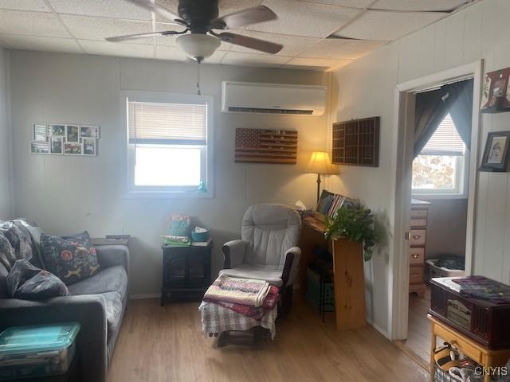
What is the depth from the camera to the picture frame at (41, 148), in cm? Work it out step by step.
Edge pixels: (30, 147), (49, 147)
Actual span across the view: about 18.4 cm
Apparent span = 49 - 30 = 19 px
Focal length: about 410 px
Depth = focal length * actual span / apparent span = 410 * 18.4 / 19 = 397.1 cm
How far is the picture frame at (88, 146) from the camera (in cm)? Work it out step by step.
Edge pixels: (89, 138), (89, 155)
Actual span across the view: about 17.0 cm
Apparent span = 155 - 138 = 17 px
Depth = focal length * actual span / apparent span = 410 * 17.0 / 17 = 410.0 cm
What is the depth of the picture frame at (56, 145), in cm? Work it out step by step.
Edge pixels: (56, 136), (56, 154)
Actual span across the view: about 17.2 cm
Apparent span = 154 - 136 = 18 px
Depth = focal length * actual span / apparent span = 410 * 17.2 / 18 = 391.8 cm
